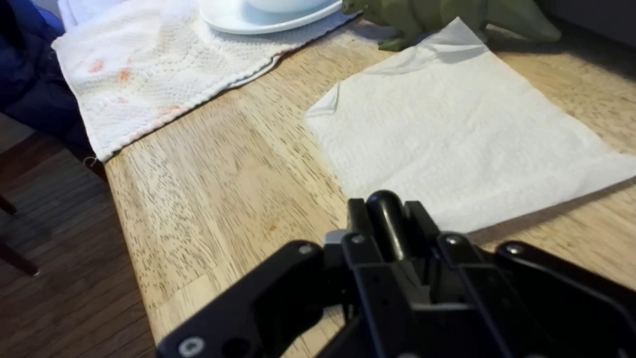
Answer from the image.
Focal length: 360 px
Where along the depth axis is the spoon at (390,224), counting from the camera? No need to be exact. 15 cm.
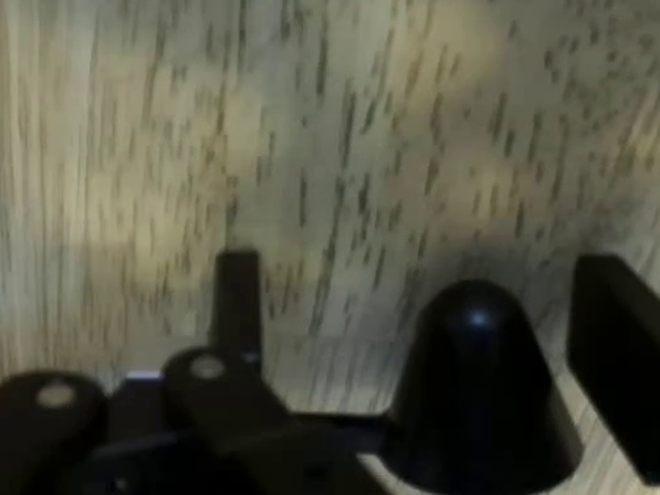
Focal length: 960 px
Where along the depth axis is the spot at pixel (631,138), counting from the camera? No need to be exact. 16 cm.
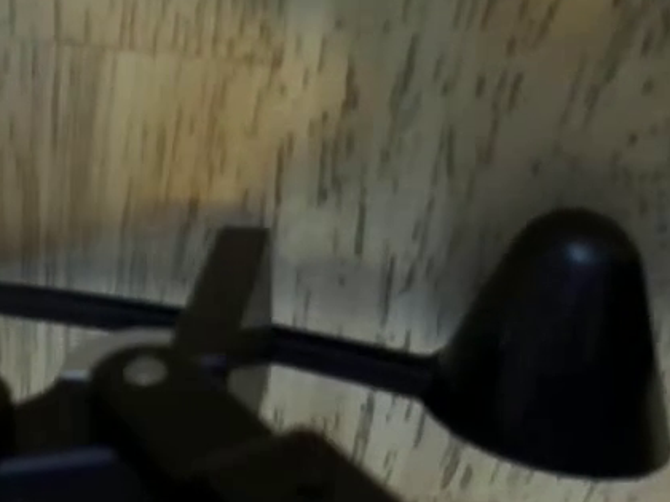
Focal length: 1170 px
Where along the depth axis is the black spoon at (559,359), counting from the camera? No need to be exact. 16 cm.
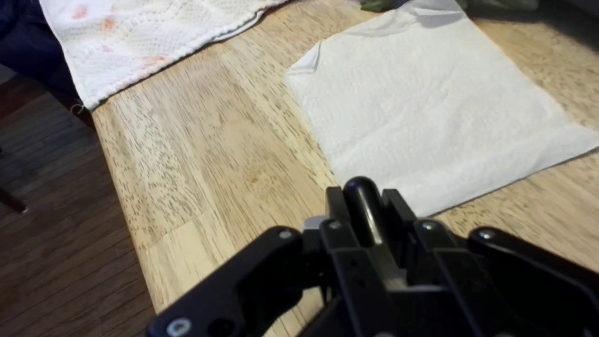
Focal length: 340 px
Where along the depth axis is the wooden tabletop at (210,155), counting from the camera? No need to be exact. 22 cm.
